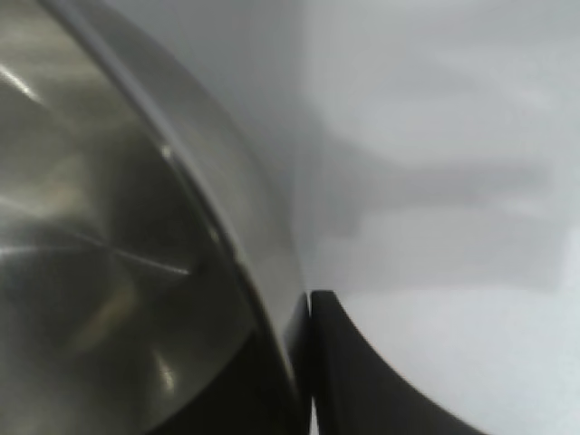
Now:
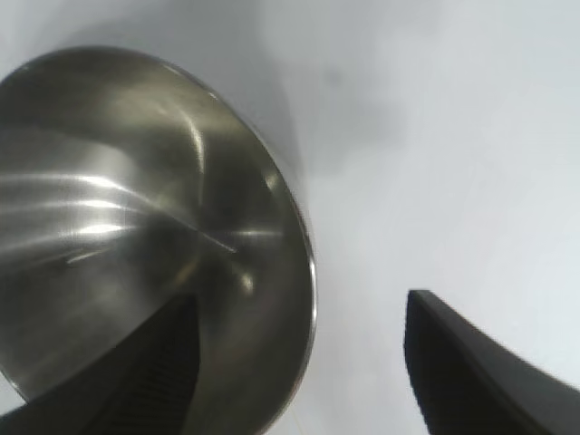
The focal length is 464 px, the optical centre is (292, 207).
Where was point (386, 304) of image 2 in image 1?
[494, 374]
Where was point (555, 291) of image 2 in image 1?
out of view
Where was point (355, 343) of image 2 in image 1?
out of view
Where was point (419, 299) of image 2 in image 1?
on the gripper
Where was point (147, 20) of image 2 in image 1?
out of view
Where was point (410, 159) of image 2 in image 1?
[541, 49]
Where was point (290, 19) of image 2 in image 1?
out of view
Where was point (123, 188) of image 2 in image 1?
out of view
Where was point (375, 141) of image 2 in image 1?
[453, 18]
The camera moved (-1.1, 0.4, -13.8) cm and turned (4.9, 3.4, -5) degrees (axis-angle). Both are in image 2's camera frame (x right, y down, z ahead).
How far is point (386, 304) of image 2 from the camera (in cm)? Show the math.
In image 1: (494, 374)
Lens distortion: small
With the camera's turn undone = (494, 374) rotated by (-4.9, -3.4, 5) degrees = (452, 432)
Disparity in y = 432 - 304 = 128 px
Pixels from centre = 432 - 207 = 225 px
Depth = (focal length × move down - pixels from centre × move ahead) / disparity = (464 × 0.4 - 225 × (-13.8)) / 128 = (185.6 - (-3105)) / 128 = 3290.6 / 128 = 25.7 cm
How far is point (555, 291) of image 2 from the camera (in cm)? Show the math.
In image 1: out of view, so can't triangulate
Depth by eye ≈ 24.0 cm
